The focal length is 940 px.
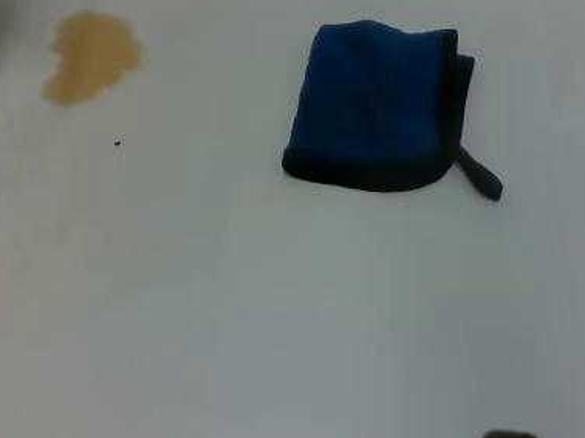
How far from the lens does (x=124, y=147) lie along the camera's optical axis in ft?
1.97

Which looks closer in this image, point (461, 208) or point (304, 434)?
point (304, 434)

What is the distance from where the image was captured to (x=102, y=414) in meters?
0.50

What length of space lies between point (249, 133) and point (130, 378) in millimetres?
177

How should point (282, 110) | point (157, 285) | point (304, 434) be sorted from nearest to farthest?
1. point (304, 434)
2. point (157, 285)
3. point (282, 110)

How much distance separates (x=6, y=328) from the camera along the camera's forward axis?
535mm

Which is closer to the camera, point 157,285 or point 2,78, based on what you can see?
point 157,285

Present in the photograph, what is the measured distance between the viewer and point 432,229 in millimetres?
555

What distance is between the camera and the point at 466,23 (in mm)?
646

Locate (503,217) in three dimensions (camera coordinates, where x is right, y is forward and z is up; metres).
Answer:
(0.126, 0.558, 0.001)

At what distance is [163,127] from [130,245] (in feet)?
0.29

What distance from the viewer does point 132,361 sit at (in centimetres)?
51.9

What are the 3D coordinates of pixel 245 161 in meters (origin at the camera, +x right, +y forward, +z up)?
(-0.029, 0.591, 0.036)

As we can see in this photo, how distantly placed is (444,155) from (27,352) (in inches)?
10.58

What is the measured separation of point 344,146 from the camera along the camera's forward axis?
0.57 m

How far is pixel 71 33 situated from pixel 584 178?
35.5 centimetres

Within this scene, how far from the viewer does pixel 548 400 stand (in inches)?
19.44

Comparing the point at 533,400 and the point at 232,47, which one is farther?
the point at 232,47

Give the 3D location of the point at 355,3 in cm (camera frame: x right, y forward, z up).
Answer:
(4.4, 66.1, 15.0)

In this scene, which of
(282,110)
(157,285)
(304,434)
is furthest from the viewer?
(282,110)

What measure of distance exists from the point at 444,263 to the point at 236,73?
197mm

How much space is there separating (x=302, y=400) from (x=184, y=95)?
229 mm

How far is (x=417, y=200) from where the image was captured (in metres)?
0.57
